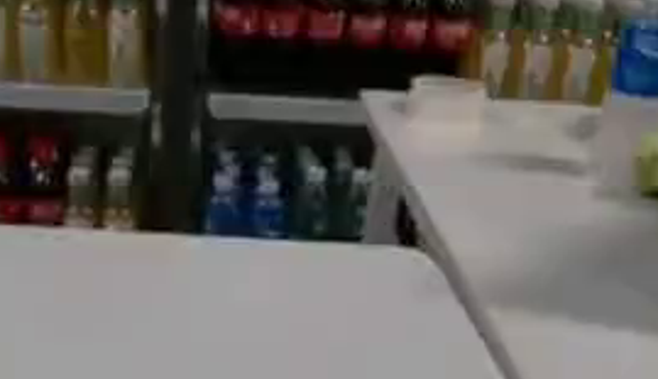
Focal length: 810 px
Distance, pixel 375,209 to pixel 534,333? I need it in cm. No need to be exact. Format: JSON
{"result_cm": 69}
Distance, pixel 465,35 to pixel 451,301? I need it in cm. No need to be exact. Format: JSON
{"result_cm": 89}
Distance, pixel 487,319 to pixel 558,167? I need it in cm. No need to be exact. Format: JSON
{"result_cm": 43}
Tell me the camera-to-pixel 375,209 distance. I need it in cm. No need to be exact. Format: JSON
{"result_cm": 125}
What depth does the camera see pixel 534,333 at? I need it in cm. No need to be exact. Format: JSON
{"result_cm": 57}
